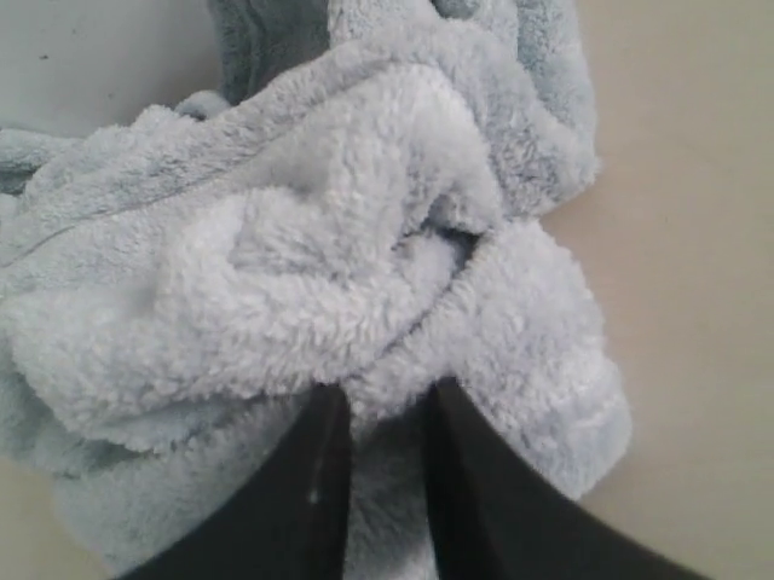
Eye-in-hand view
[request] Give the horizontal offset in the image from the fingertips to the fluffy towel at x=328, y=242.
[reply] Left by 10 mm
